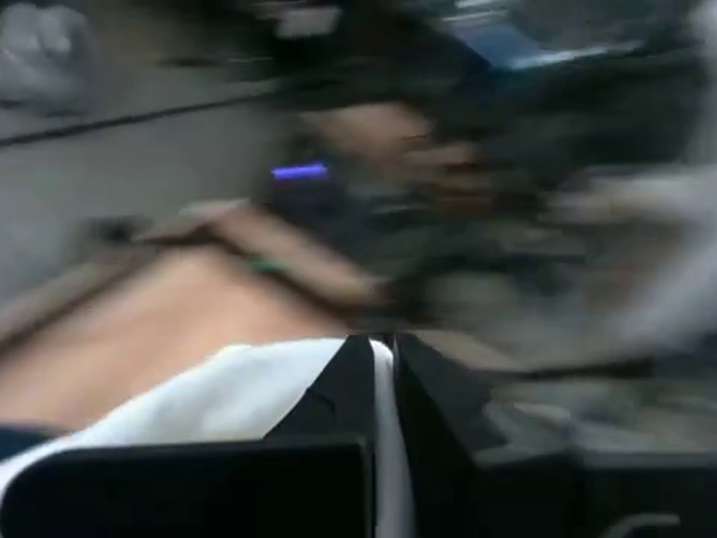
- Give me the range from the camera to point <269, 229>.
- About 841 mm
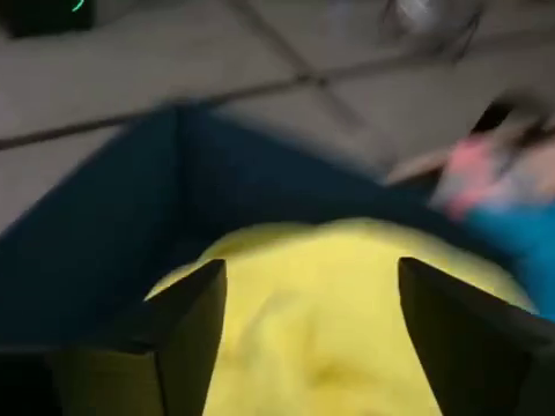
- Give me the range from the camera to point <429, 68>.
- About 2545 mm
